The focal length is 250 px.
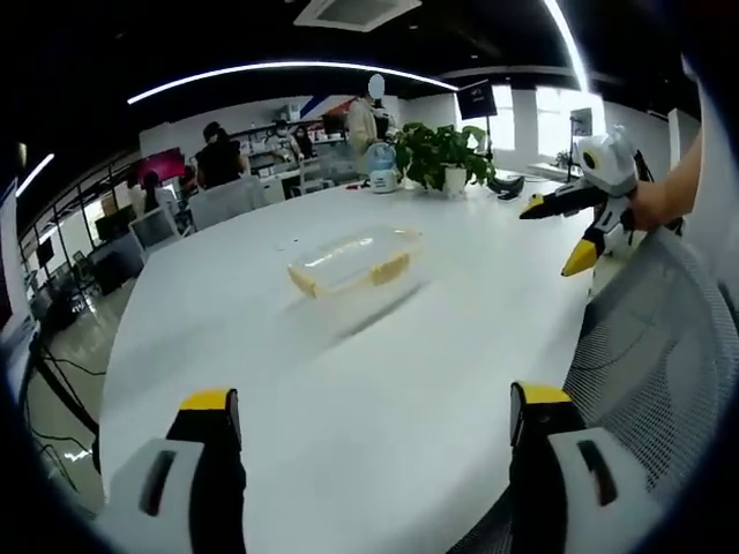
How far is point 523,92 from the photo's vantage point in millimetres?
3595

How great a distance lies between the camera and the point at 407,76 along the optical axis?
152.51 inches

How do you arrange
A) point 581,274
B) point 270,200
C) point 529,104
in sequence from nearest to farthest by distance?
point 581,274 < point 270,200 < point 529,104

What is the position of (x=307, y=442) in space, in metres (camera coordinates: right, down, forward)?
(-0.058, 0.143, 0.171)

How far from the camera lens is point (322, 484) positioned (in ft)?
0.450

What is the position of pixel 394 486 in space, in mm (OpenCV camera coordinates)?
(15, 159, 134)

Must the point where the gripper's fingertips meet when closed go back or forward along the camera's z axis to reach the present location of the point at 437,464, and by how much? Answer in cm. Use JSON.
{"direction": "forward", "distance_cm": 2.2}

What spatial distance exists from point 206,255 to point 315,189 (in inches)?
90.69

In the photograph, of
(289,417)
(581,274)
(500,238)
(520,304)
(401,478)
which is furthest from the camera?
(500,238)

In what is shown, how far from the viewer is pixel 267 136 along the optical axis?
3.940 m

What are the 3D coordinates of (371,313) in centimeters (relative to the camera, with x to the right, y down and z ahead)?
(-0.5, 4.8, 31.8)

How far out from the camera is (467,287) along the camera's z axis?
347 mm

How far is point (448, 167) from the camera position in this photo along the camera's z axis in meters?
0.746

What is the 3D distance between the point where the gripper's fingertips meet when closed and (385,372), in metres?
0.122

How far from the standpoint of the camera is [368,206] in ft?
2.619

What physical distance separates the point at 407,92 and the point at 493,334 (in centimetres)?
700.6

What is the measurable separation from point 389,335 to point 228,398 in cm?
21.7

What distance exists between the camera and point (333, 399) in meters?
0.211

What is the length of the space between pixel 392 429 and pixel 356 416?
35 millimetres

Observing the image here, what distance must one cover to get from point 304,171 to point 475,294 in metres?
2.793

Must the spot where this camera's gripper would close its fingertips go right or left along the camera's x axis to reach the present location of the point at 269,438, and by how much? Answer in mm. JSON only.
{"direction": "left", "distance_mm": 93}

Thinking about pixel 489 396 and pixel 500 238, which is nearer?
pixel 489 396

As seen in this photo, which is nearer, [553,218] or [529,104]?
[553,218]

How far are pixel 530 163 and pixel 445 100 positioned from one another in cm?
258.7

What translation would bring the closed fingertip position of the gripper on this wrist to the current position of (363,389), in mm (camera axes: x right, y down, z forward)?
(-9, 59, 96)

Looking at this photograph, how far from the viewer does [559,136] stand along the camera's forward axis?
3.539 m

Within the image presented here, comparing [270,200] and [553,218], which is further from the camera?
[270,200]
